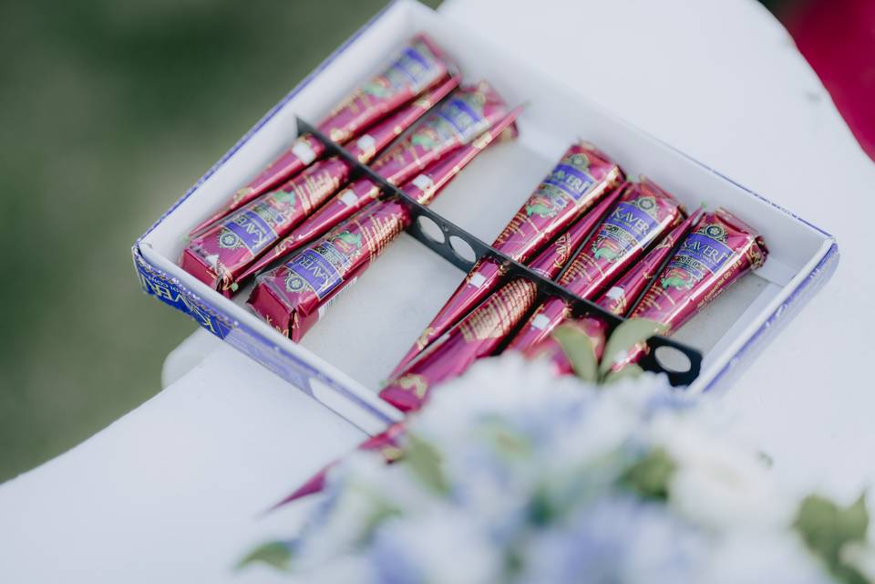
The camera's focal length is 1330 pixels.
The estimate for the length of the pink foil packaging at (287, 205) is 13.5 centimetres.
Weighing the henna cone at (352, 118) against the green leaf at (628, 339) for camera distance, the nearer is the green leaf.
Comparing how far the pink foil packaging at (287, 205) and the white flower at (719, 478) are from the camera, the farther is the pink foil packaging.
